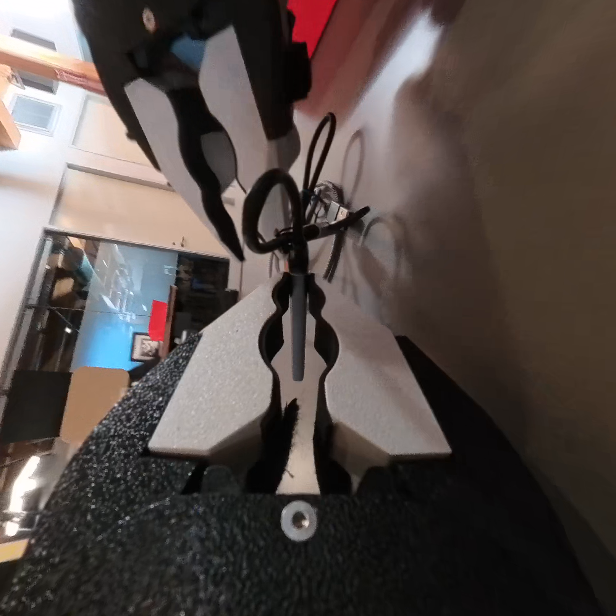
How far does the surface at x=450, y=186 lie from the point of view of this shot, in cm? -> roughly 12.8 cm
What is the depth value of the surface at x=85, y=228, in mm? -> roughly 3695 mm
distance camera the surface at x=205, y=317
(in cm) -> roughly 400.0 cm
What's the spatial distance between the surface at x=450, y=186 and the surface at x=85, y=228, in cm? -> roughly 464.4 cm
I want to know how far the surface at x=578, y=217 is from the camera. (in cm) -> roughly 8.6 cm
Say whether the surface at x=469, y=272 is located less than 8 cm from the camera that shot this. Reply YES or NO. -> NO
